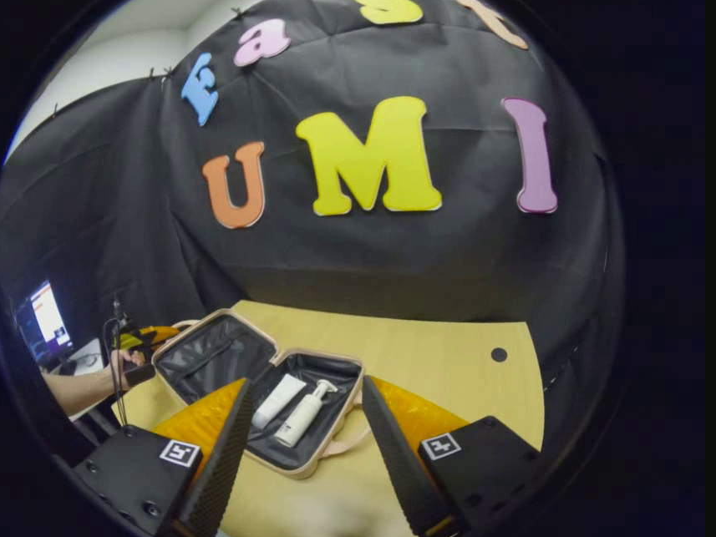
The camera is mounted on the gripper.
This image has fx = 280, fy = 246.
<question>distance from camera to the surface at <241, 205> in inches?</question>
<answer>32.0</answer>
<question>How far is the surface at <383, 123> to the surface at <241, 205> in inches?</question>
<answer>20.6</answer>
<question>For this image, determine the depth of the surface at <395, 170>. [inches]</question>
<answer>27.1</answer>
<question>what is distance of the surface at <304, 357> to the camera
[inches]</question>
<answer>25.1</answer>
